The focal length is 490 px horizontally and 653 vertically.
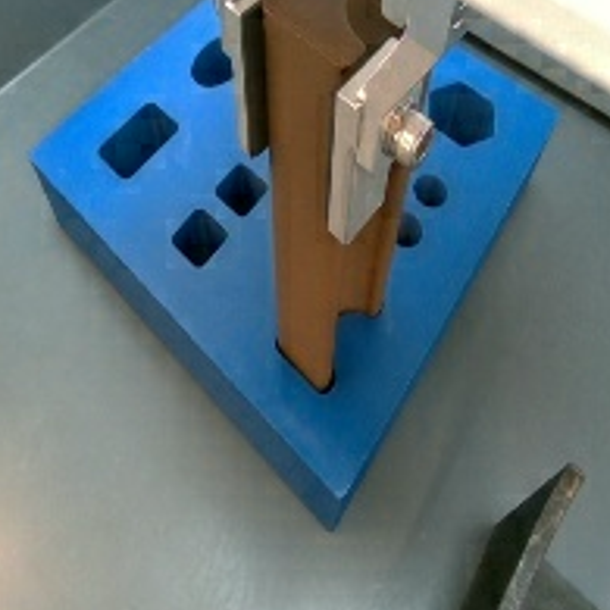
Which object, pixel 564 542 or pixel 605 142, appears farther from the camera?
pixel 605 142

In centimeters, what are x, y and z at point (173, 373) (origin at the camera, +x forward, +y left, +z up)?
(28.0, 7.6, -3.0)

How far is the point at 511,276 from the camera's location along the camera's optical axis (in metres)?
0.315

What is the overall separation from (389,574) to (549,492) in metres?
0.085

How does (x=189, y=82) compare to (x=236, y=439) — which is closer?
(x=236, y=439)

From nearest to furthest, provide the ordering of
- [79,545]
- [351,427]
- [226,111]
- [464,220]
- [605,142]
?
[351,427] → [79,545] → [464,220] → [226,111] → [605,142]

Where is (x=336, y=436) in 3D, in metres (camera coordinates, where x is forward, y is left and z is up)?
(0.218, -0.014, -0.043)

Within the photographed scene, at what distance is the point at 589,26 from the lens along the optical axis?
6.4 centimetres

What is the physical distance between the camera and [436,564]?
248 mm

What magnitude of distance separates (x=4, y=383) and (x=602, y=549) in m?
0.326

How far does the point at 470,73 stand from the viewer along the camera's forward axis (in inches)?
12.39

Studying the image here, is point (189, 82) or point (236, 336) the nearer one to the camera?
point (236, 336)

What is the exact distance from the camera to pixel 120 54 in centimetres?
38.5

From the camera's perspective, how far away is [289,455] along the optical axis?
226 millimetres

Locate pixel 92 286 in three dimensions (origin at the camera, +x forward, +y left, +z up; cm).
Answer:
(30.0, 13.4, 0.9)

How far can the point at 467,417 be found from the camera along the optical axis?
278 mm

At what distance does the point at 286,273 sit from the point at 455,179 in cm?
13.9

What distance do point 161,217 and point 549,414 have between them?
0.756 feet

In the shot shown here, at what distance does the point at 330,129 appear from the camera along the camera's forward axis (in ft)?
0.415

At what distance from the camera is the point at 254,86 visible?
0.135 meters

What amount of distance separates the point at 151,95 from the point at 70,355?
129mm

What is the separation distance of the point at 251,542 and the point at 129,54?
0.303 metres

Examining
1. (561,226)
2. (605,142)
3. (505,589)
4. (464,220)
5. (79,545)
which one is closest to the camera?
(505,589)
